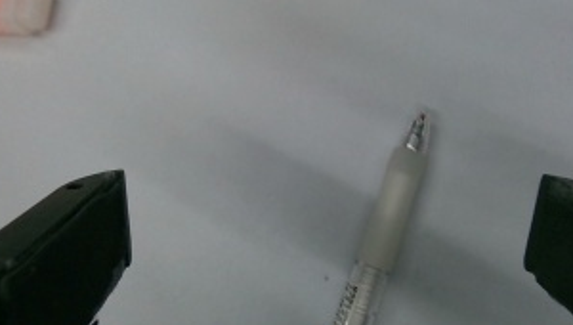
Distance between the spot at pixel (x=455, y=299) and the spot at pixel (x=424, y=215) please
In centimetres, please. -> 2.7
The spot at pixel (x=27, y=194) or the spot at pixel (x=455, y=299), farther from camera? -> spot at pixel (x=27, y=194)
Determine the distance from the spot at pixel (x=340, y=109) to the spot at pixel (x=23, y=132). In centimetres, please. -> 13.2
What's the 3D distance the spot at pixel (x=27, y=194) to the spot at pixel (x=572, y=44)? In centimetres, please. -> 20.7
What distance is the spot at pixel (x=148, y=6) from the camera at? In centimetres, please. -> 17.0
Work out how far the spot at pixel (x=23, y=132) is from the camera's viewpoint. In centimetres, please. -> 17.2
